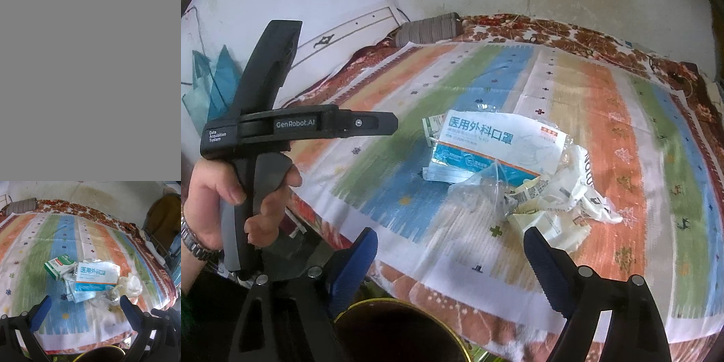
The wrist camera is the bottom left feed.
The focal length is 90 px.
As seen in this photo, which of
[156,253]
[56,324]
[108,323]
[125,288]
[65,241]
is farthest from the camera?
[156,253]

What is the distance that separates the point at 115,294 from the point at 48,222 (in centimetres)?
56.4

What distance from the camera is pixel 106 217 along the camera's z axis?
0.86 meters

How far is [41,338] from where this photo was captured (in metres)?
0.13

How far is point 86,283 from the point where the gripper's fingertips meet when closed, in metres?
0.10

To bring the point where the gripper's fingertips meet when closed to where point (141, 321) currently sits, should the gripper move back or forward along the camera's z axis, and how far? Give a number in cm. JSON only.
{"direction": "back", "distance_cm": 7.0}

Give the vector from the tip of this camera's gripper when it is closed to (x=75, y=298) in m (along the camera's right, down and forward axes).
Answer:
(-0.032, 0.033, 0.081)

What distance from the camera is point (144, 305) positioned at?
32.5 centimetres

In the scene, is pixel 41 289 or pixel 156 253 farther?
pixel 156 253

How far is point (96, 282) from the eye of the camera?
24.2 centimetres

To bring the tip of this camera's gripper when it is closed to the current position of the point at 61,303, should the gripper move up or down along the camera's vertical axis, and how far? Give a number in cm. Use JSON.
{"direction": "down", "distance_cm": 5.0}

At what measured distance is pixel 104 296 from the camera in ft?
0.91

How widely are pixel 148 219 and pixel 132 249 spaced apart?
34.58 inches

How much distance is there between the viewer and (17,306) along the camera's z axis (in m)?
0.15

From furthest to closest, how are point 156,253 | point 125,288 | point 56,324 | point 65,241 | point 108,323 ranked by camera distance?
point 156,253
point 65,241
point 125,288
point 108,323
point 56,324

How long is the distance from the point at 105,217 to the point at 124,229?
26.3 centimetres

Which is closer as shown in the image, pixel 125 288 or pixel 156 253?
pixel 125 288

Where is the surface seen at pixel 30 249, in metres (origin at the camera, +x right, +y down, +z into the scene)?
(-0.246, -0.093, 0.279)

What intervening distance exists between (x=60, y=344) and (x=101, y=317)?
139 millimetres

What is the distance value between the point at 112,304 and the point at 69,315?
146 mm

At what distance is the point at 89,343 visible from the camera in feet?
0.56

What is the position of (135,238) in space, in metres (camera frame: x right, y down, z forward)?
(0.569, -0.411, 0.909)

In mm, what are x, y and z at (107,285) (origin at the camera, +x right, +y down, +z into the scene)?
(57, 46, 276)

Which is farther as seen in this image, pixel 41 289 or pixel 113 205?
pixel 113 205

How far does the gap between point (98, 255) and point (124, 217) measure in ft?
3.21

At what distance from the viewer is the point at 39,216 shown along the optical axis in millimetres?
472

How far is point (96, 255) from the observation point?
15.98 inches
